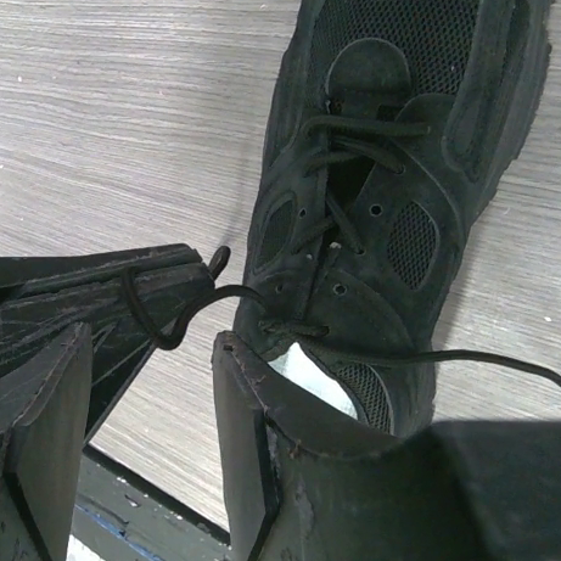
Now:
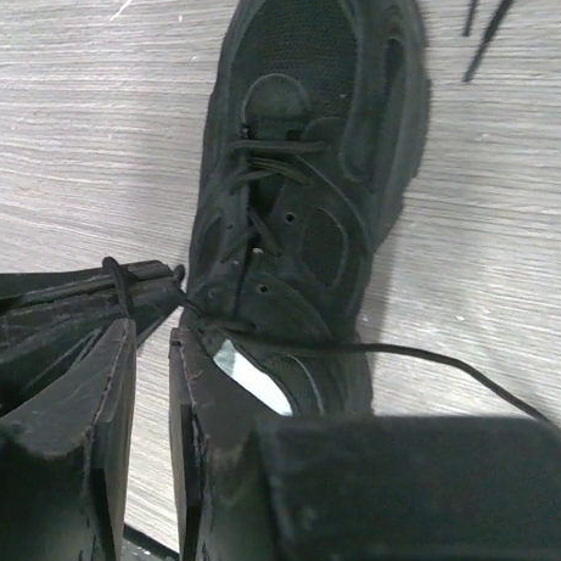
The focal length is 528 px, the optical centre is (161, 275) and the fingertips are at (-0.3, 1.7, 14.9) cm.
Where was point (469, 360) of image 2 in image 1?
[553, 365]
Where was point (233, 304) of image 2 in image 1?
[304, 304]
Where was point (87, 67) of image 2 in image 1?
[137, 12]
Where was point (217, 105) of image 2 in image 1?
[293, 68]
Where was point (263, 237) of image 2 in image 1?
[343, 230]
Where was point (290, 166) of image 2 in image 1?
[380, 149]
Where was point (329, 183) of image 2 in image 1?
[425, 171]
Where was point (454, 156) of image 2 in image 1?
out of view
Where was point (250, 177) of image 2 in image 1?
[330, 158]
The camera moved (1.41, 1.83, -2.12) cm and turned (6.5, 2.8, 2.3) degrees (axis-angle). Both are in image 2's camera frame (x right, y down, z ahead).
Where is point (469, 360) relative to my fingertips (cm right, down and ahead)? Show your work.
Same point in image 1: (553, 365)
Lens distortion: small
Without the rotation = (553, 365) rotated by (-6.5, -2.8, -2.3) degrees = (527, 409)
Disparity in x = 527 - 469 = 58 px
Pixels from centre = 527 - 161 = 366 px
Depth = (focal length * move right - pixels from centre * move ahead) / disparity = (528 * 1.41 - 366 * (-2.12)) / 58 = (744.48 - (-775.92)) / 58 = 1520.4 / 58 = 26.2 cm
Right of the camera ≈ 15.5 cm
Down from the camera ≈ 4.2 cm
Offset = (right, down, depth) - fingertips = (15.5, 4.2, 26.2) - (-0.3, 1.7, 14.9) = (15.8, 2.5, 11.3) cm
Is that point where the fingertips would close? no
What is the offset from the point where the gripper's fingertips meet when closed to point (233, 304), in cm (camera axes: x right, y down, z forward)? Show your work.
Same point in image 1: (304, 304)
Lens distortion: small
Without the rotation = (304, 304) rotated by (-6.5, -2.8, -2.3) degrees = (280, 359)
Disparity in y = 359 - 304 = 55 px
Pixels from centre = 359 - 275 = 84 px
Depth = (focal length * move down - pixels from centre * move ahead) / disparity = (528 * 1.83 - 84 * (-2.12)) / 55 = (966.24 - (-178.08)) / 55 = 1144.32 / 55 = 20.8 cm
Right of the camera = (x - centre x) * depth / focal length = (233 - 161) * 20.8 / 528 = 2.8 cm
Down from the camera = (y - centre y) * depth / focal length = (304 - 275) * 20.8 / 528 = 1.1 cm
Offset = (right, down, depth) - fingertips = (2.8, 1.1, 20.8) - (-0.3, 1.7, 14.9) = (3.1, -0.6, 5.9) cm
Is that point where the fingertips would close? no
